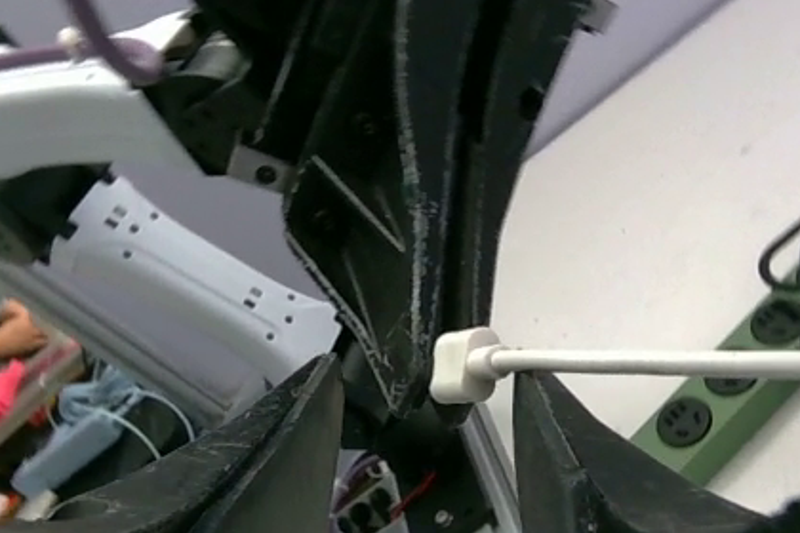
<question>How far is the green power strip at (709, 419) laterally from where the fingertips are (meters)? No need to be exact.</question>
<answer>Right: 0.17 m</answer>
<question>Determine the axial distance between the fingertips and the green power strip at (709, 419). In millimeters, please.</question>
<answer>About 151 mm</answer>
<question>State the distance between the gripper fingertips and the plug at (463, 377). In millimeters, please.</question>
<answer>About 8 mm</answer>
